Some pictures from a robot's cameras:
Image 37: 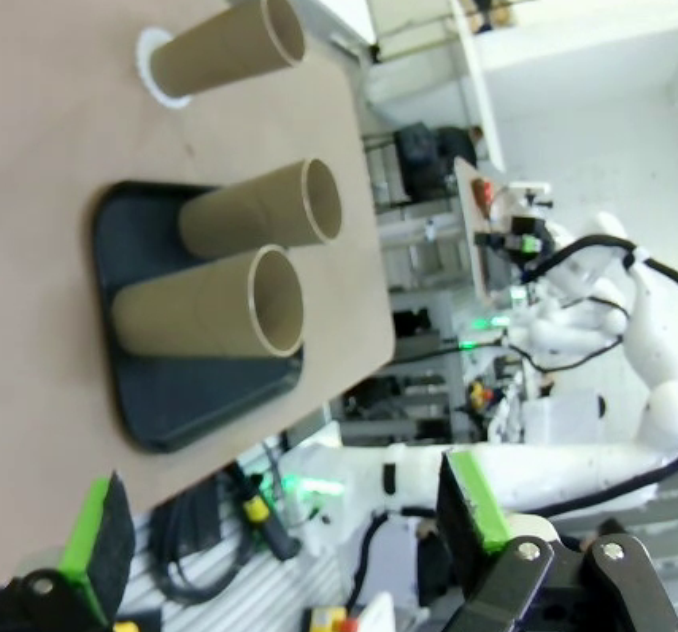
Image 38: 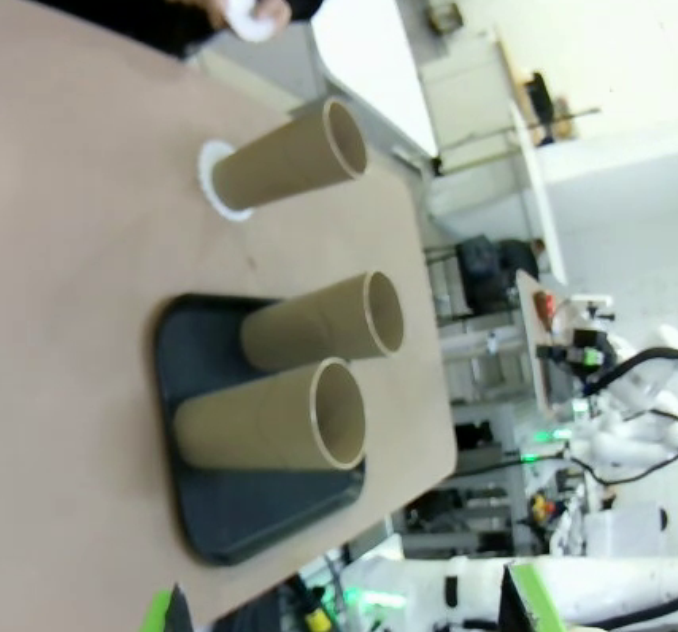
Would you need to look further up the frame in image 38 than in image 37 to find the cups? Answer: no
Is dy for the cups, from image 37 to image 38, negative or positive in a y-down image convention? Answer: positive
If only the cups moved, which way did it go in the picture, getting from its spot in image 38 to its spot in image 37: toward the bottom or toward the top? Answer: toward the top
